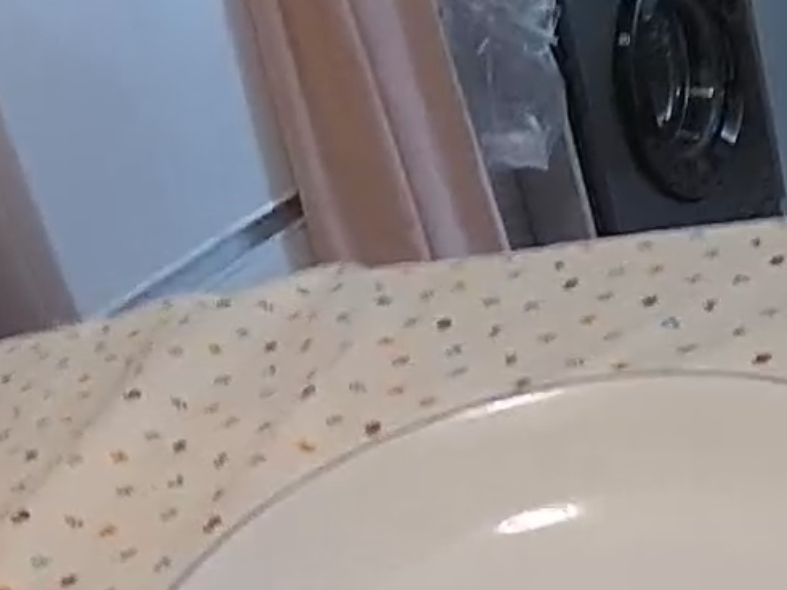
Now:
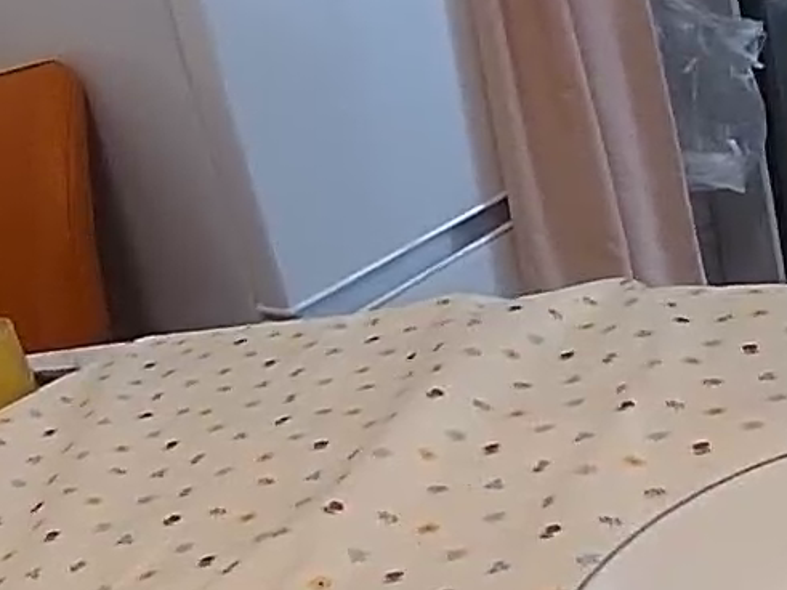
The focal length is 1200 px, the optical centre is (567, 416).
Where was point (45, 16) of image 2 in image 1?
out of view
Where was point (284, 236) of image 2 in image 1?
[71, 250]
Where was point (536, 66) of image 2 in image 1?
[318, 59]
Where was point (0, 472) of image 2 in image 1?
out of view
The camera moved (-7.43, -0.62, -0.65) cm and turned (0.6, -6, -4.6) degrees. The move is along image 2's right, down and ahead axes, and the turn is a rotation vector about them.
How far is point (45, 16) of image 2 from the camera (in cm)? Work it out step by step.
Match in image 1: out of view, so can't triangulate
Depth ≈ 116.0 cm
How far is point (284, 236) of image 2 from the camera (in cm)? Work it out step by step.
Match in image 1: (71, 250)
Lens distortion: too large to triangulate
Depth ≈ 111.8 cm
